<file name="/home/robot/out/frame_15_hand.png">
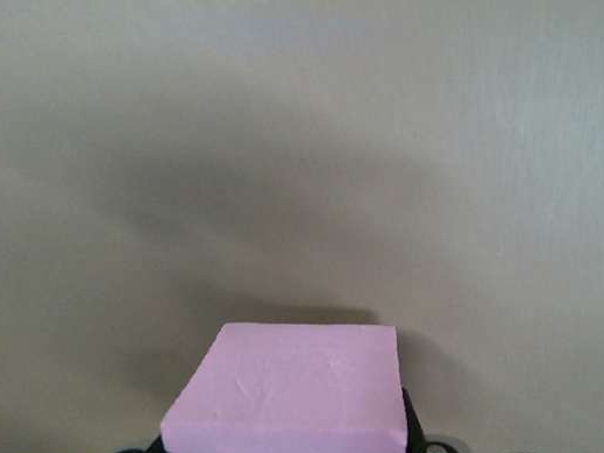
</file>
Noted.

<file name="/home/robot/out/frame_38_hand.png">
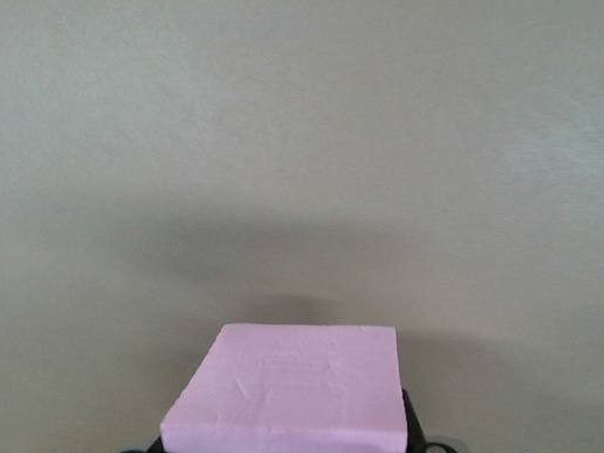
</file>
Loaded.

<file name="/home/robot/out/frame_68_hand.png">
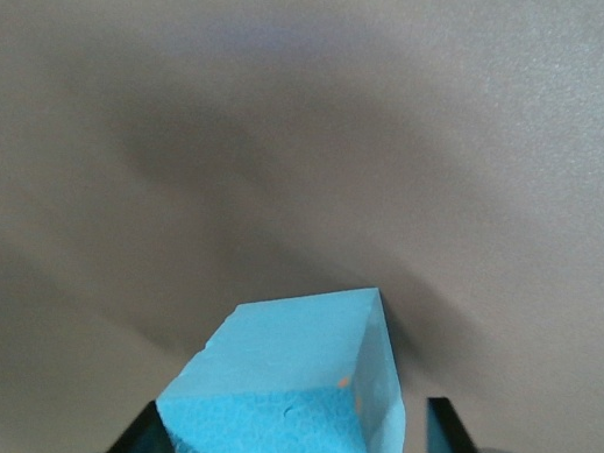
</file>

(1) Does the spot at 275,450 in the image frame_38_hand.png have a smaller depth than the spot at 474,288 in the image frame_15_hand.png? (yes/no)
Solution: yes
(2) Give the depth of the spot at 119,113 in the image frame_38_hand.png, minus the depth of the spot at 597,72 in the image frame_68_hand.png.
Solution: 0.133m
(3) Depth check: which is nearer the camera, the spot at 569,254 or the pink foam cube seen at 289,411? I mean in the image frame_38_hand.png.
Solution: the pink foam cube seen at 289,411
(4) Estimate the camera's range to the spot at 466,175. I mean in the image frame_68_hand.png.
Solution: about 0.144m
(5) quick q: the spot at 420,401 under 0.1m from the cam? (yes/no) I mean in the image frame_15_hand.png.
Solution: no
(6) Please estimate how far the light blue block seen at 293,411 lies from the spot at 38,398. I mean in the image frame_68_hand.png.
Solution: about 0.177m
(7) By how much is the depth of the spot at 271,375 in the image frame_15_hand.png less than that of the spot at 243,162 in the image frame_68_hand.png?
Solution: 0.034m
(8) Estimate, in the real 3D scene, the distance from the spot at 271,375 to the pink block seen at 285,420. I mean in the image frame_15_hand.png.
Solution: about 0.021m
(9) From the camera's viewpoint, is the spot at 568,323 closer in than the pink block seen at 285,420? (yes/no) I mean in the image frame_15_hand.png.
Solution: no
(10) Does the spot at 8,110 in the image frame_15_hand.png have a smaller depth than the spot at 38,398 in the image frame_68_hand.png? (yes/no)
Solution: yes
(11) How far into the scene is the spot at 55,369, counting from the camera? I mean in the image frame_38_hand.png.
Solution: about 0.282m
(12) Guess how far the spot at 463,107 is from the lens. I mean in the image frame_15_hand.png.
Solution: about 0.157m
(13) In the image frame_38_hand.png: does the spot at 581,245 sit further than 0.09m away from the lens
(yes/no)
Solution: yes
